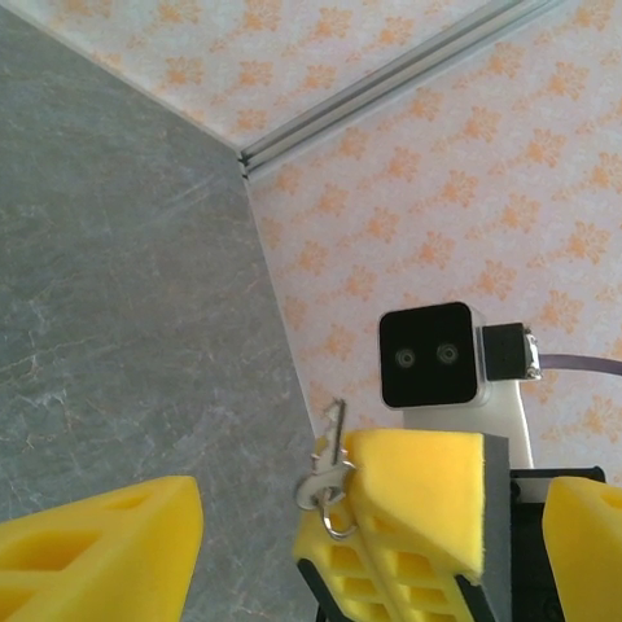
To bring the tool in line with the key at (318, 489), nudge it left.
